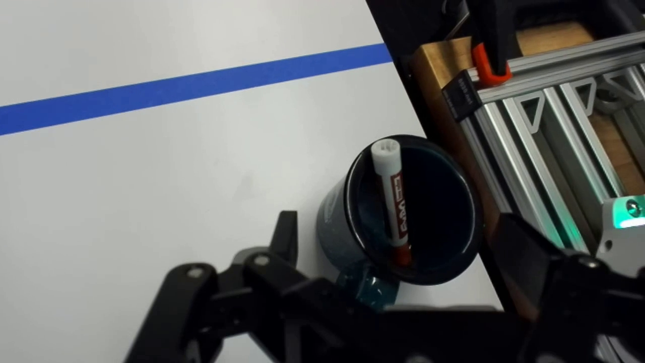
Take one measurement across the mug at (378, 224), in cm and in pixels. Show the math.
Physical size ≈ 12.5 cm
Edges: (321, 248), (472, 186)
Size in the image = √((472 − 321)² + (248 − 186)²) = 163 px
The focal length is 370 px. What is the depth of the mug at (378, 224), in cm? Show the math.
Depth = focal length × physical size / size in the image = 370 × 12.5 / 163 = 28.4 cm
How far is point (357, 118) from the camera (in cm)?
36.2
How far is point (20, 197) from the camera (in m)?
0.268
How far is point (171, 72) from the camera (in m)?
0.326
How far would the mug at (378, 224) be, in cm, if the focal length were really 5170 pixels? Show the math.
Depth = focal length × physical size / size in the image = 5170 × 12.5 / 163 = 396.5 cm
